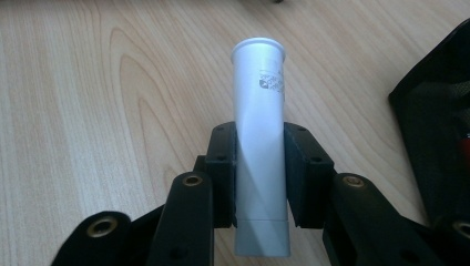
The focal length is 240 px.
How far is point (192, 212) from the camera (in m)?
0.06
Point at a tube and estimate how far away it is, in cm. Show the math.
Pixel: (258, 150)
Edges: (238, 147), (283, 147)
Size in the image = 283 - 238 = 45 px
Real size: about 1.8 cm
Depth = focal length * real size / size in the image = 240 * 1.8 / 45 = 9.6 cm
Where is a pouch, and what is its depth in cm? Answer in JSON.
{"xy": [438, 121], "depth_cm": 12.1}
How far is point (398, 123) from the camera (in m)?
0.16
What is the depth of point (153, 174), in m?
0.13
